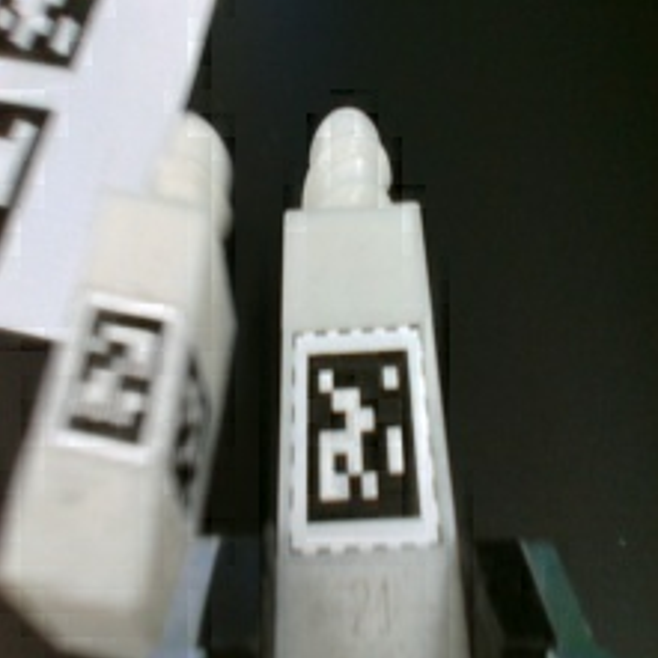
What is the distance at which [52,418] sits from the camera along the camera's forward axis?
109mm

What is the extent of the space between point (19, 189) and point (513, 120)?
0.187 metres

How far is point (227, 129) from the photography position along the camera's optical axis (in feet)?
0.601

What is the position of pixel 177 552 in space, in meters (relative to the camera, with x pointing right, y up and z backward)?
(-0.037, -0.031, -0.116)

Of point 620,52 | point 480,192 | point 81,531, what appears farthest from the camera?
point 620,52

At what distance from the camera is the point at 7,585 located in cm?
9.9

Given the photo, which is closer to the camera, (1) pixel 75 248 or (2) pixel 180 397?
(2) pixel 180 397

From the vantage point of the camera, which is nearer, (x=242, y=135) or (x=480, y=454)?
(x=480, y=454)

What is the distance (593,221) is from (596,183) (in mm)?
12

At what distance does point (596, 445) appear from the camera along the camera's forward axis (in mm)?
138

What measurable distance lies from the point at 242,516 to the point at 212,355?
0.088ft

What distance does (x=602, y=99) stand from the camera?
0.616 ft

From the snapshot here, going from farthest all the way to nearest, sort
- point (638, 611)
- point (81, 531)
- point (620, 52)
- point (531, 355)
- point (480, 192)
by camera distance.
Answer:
point (620, 52)
point (480, 192)
point (531, 355)
point (638, 611)
point (81, 531)

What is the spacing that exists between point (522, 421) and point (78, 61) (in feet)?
0.619

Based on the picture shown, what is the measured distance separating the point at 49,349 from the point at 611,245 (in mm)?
188

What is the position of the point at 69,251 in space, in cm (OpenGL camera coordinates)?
(-8.9, 1.5, -16.3)

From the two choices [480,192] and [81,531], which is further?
[480,192]

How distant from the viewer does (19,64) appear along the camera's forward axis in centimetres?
19.7

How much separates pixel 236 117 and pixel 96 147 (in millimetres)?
53

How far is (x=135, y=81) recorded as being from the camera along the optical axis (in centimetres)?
19.3

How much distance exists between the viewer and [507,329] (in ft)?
0.497

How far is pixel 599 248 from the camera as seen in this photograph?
6.39 inches

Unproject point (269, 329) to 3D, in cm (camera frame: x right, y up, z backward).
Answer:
(-1.9, 0.0, -15.2)
